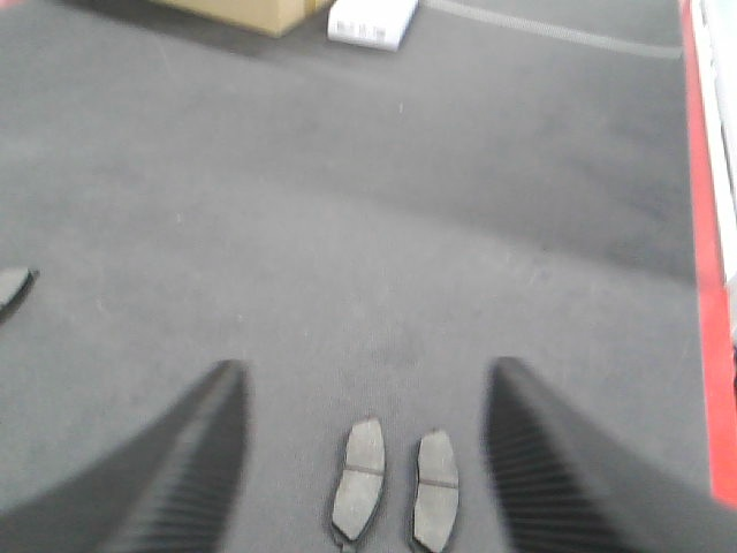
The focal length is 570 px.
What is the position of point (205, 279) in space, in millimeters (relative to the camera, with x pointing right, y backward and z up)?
(-179, -621, -23)

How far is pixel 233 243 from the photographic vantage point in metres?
0.667

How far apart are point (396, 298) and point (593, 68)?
2.483 feet

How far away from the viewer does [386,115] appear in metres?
0.916

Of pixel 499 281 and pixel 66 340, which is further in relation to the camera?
pixel 499 281

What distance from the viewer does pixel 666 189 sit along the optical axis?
2.714ft

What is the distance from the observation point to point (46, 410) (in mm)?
496

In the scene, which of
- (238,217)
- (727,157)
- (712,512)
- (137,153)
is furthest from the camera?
(727,157)

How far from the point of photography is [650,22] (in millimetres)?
1304

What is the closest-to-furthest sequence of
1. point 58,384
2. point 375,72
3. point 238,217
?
point 58,384
point 238,217
point 375,72

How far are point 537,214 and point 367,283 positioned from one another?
0.885 feet

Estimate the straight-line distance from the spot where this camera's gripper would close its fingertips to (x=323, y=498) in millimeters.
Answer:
379

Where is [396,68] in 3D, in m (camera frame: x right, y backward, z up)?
(0.051, -1.044, 0.349)

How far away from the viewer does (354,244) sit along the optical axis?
2.242 feet

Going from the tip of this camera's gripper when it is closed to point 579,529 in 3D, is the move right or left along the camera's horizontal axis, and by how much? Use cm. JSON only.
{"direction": "right", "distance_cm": 2.3}

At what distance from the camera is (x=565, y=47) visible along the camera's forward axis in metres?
1.173

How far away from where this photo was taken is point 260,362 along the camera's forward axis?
21.59 inches

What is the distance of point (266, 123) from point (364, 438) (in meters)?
0.540

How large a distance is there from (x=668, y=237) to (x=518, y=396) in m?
0.745

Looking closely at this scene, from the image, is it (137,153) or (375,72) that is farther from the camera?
(375,72)

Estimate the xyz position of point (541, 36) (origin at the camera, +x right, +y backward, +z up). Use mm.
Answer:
(365, -1208, 471)

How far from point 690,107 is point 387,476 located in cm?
90.1

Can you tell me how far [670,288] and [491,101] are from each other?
45.7 cm

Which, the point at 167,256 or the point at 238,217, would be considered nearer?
the point at 167,256

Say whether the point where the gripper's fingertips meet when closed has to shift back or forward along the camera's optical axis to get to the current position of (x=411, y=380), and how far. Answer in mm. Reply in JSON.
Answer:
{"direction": "forward", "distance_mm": 427}

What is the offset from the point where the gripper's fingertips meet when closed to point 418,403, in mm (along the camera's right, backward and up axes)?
(46, -410, -106)

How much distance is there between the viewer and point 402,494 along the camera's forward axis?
46.7cm
